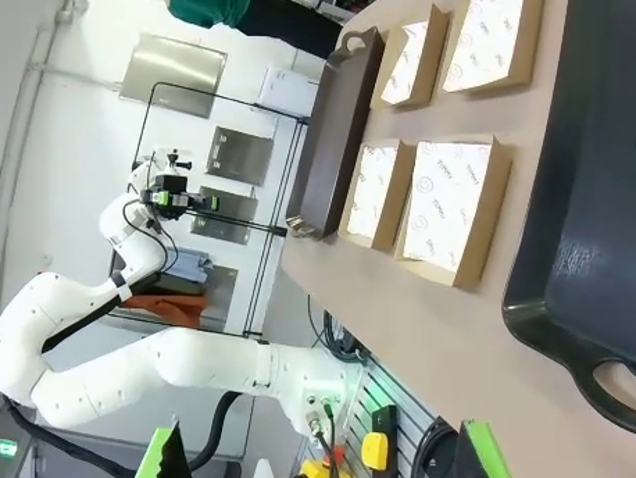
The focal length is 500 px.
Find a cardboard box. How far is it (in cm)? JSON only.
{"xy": [383, 171], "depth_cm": 66.5}
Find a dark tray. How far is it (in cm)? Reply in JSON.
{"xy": [633, 268], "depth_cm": 28.2}
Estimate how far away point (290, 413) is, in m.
1.01
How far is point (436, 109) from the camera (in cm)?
58.4
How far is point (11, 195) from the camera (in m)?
3.53
